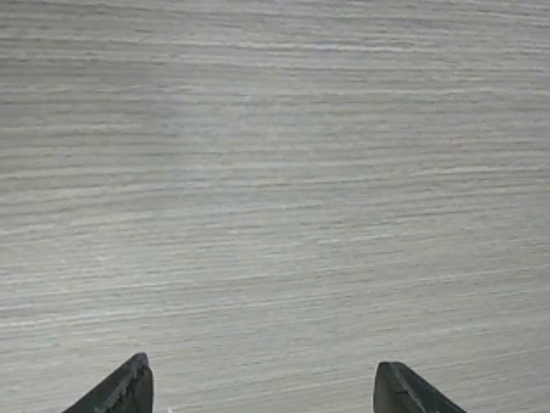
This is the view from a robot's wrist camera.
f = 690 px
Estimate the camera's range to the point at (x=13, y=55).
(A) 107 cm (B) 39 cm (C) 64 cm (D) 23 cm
D
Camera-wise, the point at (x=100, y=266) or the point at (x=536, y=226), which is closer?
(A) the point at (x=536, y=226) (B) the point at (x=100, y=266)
B
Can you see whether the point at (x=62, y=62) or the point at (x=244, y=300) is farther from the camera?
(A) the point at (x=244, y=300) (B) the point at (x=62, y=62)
A
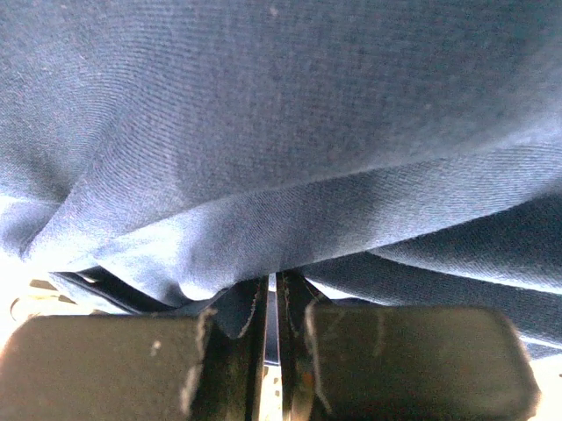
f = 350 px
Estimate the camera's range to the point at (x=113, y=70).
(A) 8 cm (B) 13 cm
A
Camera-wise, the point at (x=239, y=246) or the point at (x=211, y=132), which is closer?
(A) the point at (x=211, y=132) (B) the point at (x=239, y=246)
A
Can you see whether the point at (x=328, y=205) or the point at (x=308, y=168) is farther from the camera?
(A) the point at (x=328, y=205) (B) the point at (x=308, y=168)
A
